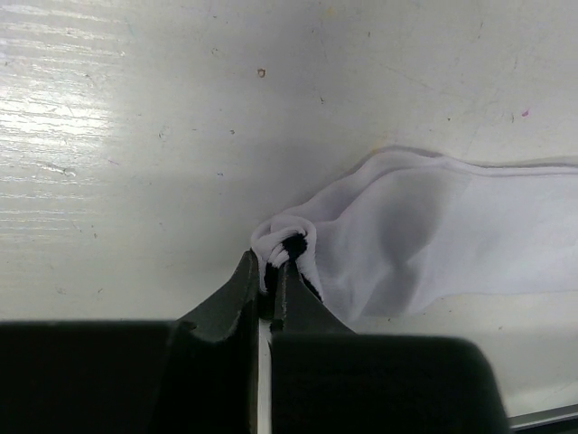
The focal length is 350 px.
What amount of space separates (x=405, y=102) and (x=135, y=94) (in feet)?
0.329

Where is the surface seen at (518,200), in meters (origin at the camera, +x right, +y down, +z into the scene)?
(0.122, -0.010, 0.185)

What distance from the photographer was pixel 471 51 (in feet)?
0.449

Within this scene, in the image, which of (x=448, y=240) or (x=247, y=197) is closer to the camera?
(x=247, y=197)

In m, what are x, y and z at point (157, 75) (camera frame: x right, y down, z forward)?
(-0.042, -0.046, 0.113)

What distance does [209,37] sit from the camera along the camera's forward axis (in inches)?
4.39

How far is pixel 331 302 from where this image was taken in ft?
0.624

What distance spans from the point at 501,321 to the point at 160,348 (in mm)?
276

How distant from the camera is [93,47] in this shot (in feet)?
0.344

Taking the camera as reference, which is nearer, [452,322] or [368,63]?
[368,63]

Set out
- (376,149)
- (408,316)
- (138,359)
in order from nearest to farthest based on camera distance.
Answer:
(138,359) < (376,149) < (408,316)

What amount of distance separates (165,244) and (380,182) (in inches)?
3.77

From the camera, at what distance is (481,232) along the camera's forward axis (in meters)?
0.191

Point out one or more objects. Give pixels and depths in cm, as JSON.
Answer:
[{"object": "soft white sock", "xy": [433, 239], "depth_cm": 18.0}]

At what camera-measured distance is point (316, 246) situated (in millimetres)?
166

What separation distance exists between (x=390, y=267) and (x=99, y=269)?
138 millimetres

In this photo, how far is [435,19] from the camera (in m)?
0.127

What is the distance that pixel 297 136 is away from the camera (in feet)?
0.449
